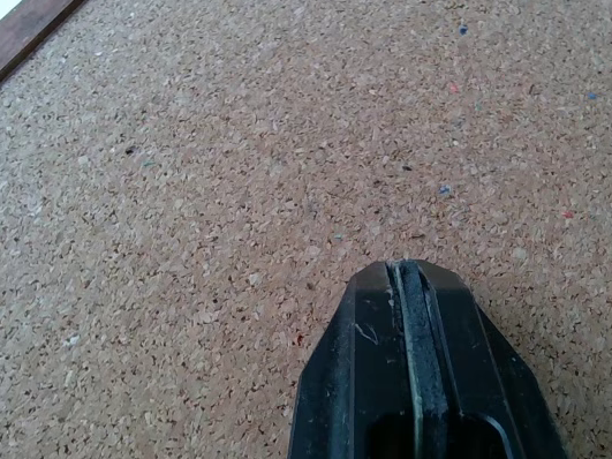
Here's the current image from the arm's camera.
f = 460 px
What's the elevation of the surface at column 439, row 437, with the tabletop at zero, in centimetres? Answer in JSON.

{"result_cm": 3.4}

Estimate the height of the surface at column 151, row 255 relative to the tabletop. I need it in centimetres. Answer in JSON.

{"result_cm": 0.0}

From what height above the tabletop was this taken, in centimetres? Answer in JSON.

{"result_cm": 10.0}

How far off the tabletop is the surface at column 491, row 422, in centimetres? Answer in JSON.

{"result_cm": 3.8}

